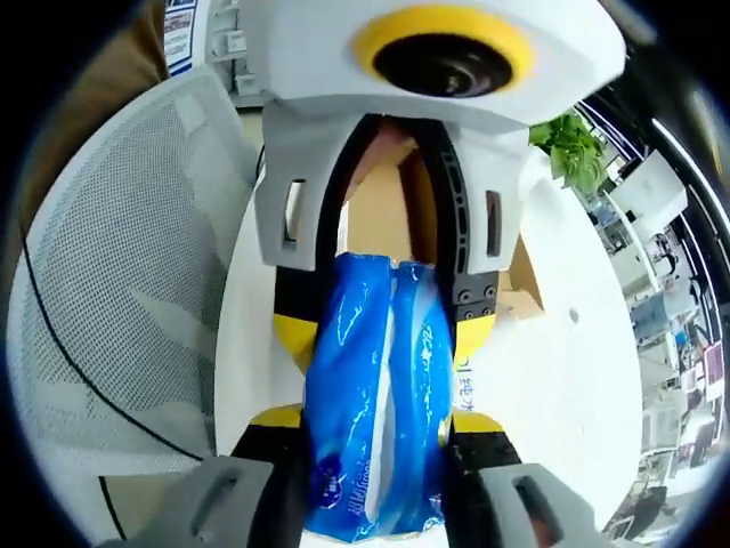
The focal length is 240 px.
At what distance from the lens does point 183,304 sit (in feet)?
0.54

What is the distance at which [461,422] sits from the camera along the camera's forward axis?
83 millimetres

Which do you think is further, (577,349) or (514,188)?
(577,349)

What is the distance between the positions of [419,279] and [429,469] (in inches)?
3.07

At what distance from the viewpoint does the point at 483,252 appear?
86 mm

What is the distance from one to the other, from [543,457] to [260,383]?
1.315 feet

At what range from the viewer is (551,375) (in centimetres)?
29.9

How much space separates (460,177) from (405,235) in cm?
24.7

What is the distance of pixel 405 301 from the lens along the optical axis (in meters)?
0.10

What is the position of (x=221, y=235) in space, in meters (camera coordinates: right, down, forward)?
(-0.182, -0.070, 0.235)

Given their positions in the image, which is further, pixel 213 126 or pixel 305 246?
pixel 213 126

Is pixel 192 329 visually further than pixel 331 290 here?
Yes

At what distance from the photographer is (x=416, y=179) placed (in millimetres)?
355

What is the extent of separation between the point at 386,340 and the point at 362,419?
1.23 inches

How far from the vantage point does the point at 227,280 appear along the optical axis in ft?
0.75

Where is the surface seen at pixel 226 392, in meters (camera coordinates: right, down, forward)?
(-0.142, 0.092, 0.183)

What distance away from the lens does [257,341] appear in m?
0.21
